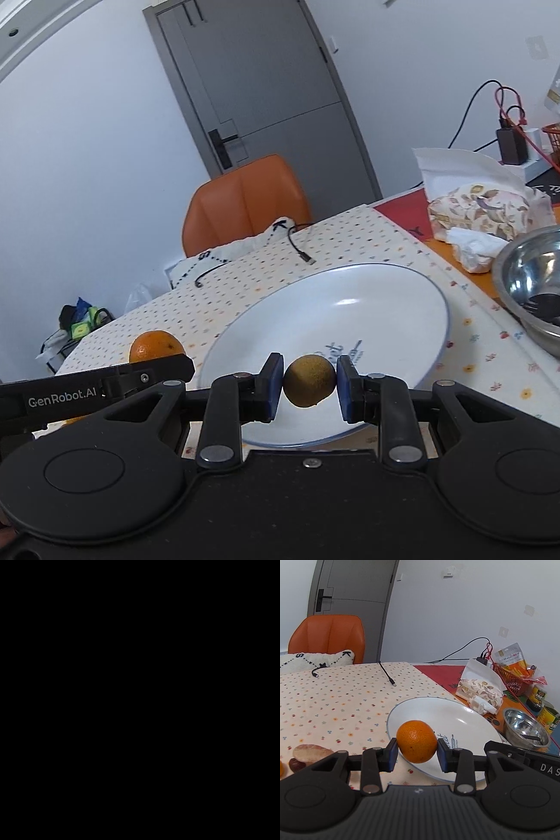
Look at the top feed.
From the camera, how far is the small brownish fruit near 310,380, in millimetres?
117mm
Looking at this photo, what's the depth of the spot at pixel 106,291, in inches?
73.5in
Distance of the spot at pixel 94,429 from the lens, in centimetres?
5.9cm
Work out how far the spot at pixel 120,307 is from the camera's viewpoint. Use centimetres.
191.3cm
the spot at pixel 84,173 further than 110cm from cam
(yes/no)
Yes
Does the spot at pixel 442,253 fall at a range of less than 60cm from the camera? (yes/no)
Yes
